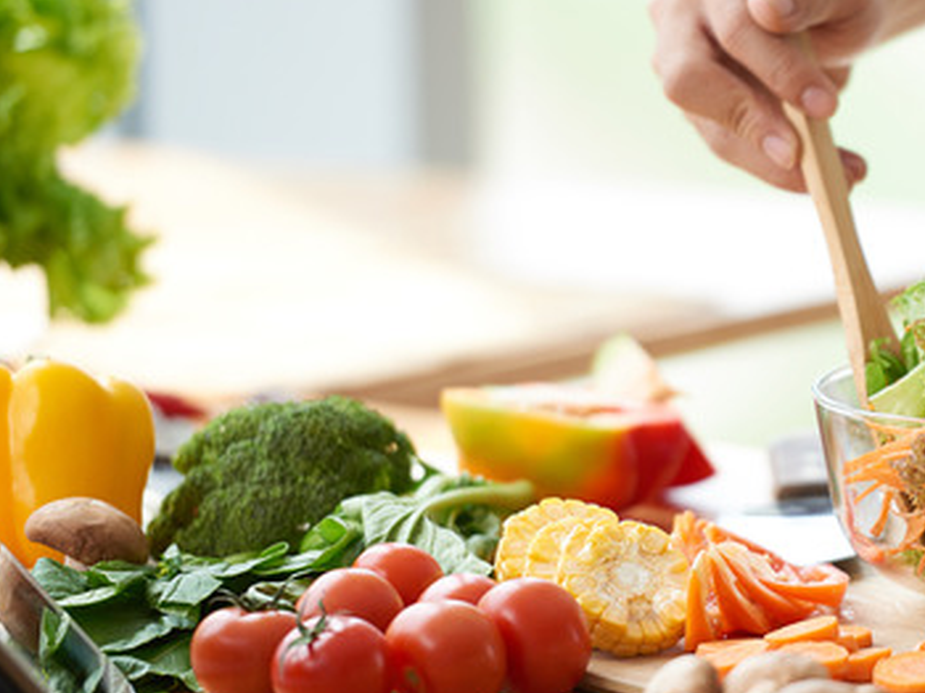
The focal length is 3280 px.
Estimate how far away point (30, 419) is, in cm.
138.8
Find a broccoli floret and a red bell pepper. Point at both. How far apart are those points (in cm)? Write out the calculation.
Broccoli floret: at (278, 474), depth: about 140.0 cm
Red bell pepper: at (574, 440), depth: about 149.1 cm
Difference across the image: about 11.8 cm
Depth difference = 149.1 - 140.0 = 9.1 cm
Distance = sqrt(difference across the image^2 + depth difference^2) = sqrt(11.8^2 + 9.1^2) = 14.9 cm
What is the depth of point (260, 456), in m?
1.40
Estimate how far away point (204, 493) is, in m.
1.40
